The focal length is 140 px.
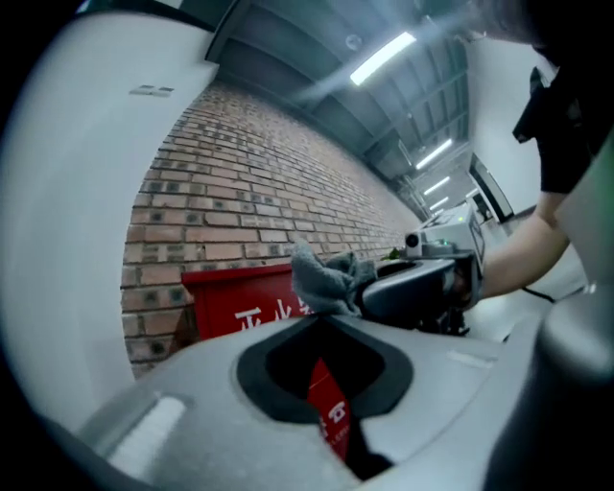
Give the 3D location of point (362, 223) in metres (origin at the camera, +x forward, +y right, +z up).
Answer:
(1.124, 0.406, 0.157)

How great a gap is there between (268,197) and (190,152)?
15.82 inches

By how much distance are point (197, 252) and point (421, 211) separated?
20.979 ft

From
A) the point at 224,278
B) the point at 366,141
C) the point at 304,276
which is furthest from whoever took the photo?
the point at 366,141

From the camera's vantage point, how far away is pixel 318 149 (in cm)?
133.8

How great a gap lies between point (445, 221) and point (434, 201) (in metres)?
6.311

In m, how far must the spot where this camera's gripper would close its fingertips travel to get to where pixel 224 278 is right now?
0.167

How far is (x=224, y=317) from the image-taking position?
7.14 inches

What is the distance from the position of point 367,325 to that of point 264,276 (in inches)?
8.12

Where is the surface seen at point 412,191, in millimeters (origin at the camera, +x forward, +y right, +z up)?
(3773, 3067, 1595)

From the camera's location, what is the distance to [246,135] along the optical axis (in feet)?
2.362

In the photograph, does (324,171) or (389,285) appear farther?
(324,171)

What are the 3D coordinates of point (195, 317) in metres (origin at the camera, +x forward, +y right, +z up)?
(0.280, -0.291, -0.187)

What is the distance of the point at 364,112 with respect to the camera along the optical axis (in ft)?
6.039

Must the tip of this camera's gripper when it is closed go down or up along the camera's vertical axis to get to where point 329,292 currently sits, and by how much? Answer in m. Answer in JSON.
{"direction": "up", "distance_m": 0.022}

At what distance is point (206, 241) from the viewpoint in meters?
0.381

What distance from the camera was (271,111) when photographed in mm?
1143

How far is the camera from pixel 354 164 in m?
2.005

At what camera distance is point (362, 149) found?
254.4 cm

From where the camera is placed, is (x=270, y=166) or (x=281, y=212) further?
(x=270, y=166)

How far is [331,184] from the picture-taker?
43.38 inches

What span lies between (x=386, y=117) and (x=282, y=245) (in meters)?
3.058

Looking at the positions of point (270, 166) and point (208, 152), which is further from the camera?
point (270, 166)

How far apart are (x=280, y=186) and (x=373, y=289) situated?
0.721 m

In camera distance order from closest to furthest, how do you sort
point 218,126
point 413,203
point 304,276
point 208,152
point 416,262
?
point 304,276, point 416,262, point 208,152, point 218,126, point 413,203

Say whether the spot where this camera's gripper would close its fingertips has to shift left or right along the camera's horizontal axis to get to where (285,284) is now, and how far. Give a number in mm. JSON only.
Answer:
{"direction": "left", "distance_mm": 59}

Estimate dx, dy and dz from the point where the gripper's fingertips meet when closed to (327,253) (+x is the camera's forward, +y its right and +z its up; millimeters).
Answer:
(592, 70, 3)
